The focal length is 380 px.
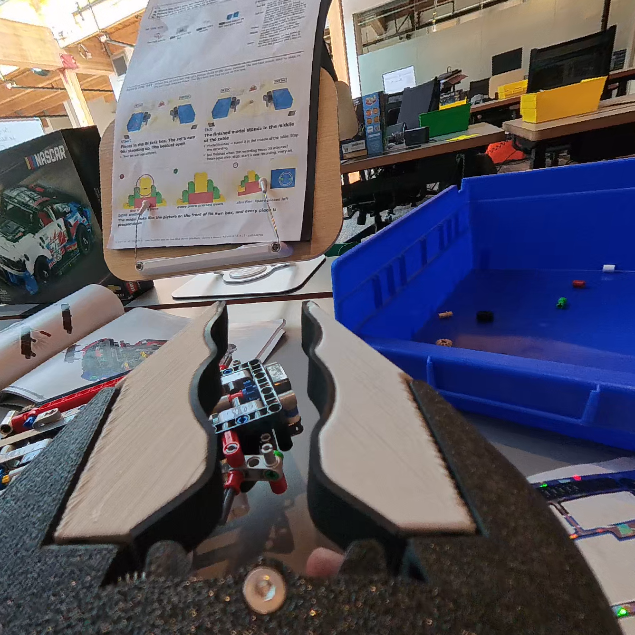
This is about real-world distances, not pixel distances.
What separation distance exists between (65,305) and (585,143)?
1664 mm

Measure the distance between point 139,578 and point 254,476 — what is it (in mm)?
101

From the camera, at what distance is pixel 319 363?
0.337 ft

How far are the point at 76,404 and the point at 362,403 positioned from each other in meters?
0.204

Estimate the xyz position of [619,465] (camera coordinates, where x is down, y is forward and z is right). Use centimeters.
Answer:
(7.6, 21.1, 14.9)

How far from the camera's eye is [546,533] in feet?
0.216

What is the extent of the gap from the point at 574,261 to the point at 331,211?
0.834 ft

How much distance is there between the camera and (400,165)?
68.17 inches

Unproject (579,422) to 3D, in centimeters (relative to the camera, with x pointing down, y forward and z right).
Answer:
(5.3, 20.4, 12.6)

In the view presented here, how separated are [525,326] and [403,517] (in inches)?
12.70

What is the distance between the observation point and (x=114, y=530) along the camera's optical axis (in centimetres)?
5.6

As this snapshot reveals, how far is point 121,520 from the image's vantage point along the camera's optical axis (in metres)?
0.058

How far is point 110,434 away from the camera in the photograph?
2.88 inches

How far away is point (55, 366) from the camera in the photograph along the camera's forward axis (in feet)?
1.202

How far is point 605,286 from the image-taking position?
392 mm

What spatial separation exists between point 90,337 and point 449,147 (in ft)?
4.640

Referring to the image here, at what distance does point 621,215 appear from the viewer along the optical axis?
1.310 feet

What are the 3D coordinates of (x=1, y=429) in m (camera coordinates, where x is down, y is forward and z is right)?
(0.067, 0.200, -0.189)
